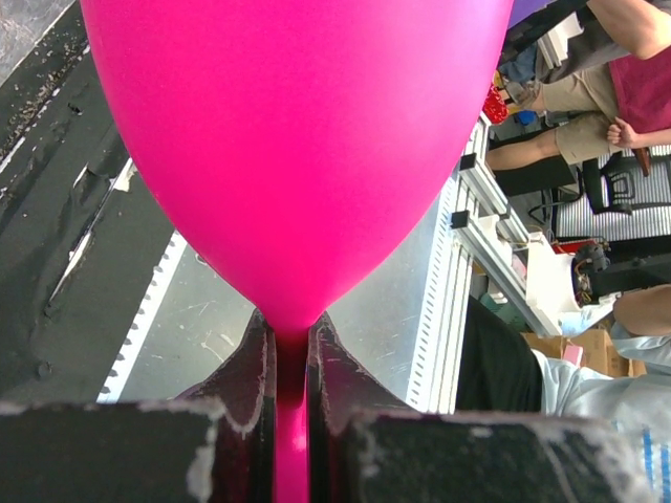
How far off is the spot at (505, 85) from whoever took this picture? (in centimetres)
That's 162.6 centimetres.
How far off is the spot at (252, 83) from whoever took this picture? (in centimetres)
That's 6.1 centimetres.
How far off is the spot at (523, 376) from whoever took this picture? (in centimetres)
That's 94.0 centimetres.
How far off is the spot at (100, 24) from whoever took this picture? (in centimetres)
That's 6.5 centimetres.
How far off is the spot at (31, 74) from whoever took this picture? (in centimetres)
That's 26.9 centimetres.
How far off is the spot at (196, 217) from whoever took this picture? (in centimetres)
That's 7.7 centimetres.
